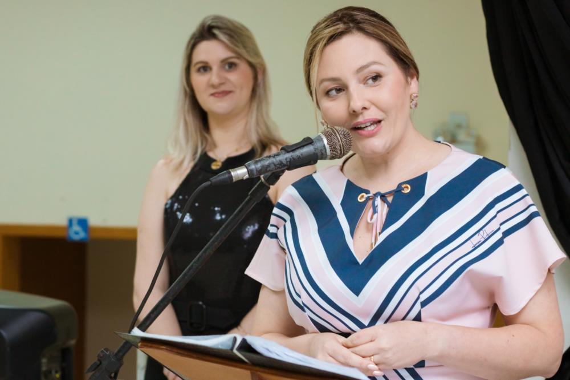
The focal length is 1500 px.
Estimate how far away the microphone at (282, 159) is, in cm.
210.4
